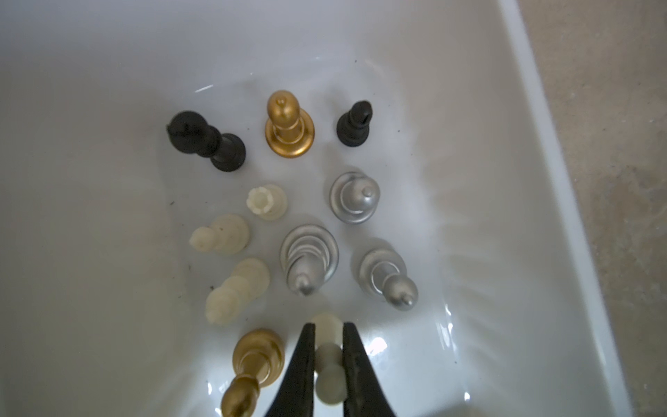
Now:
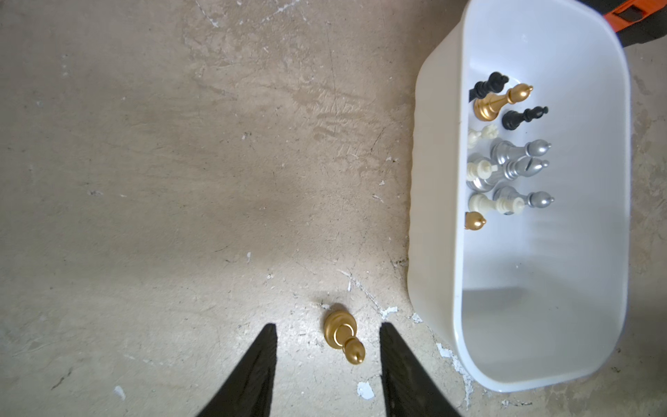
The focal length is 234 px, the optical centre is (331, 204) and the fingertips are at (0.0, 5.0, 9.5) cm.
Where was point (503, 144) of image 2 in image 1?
[346, 179]
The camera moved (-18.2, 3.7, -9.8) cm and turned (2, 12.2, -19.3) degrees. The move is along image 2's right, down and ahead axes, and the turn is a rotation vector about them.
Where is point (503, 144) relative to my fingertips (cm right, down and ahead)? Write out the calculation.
In image 1: (346, 179)
Lens distortion: small
Corrected for the turn = (346, 179) rotated by (-2, -12.2, 19.3) degrees = (303, 185)
Shift in x = 303 - 503 = -200 px
Pixels from centre = 303 - 331 = -28 px
Depth = (focal length · move right - pixels from centre · move ahead) / shift = (234 · (-18.2) - (-28) · (-9.8)) / (-200) = (-4258.8 - 274.4) / (-200) = -4533.2 / (-200) = 22.7 cm
Right of the camera ≈ 16.8 cm
Down from the camera ≈ -5.4 cm
Offset = (right, down, depth) - fingertips = (16.8, -5.4, 22.7) - (0.0, 5.0, 9.5) = (16.8, -10.4, 13.2) cm
Is that point where the fingertips would close? no
